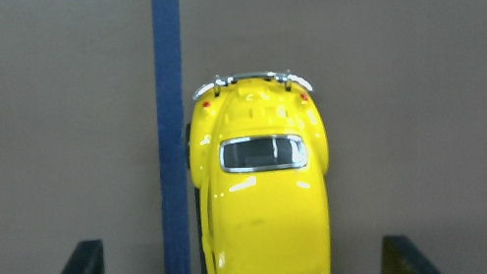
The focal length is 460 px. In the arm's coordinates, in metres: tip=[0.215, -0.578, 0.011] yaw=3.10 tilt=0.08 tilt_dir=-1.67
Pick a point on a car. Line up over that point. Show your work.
Car: at (257, 144)
Going straight down, the gripper lands at: (239, 247)
Error right in the image ≈ 0.004 m
Error up in the image ≈ 0.040 m
Image right, in the arm's axes = (cos(yaw), sin(yaw)) = (cos(3.10), sin(3.10)) = (-0.999, 0.042)
Image up, in the arm's axes = (-sin(yaw), cos(yaw)) = (-0.042, -0.999)
Move = error right × image right + error up × image up = 0.004 × (-0.999, 0.042) + 0.040 × (-0.042, -0.999) = (-0.006, -0.040) m
New position = tip + move = (0.215, -0.578) + (-0.006, -0.040) = (0.209, -0.618) m
Distance to move = √((-0.006)² + (-0.040)²) = 0.040 m
Lined up before the move (within 0.02 m)? 0.040 ≥ 0.02, so no
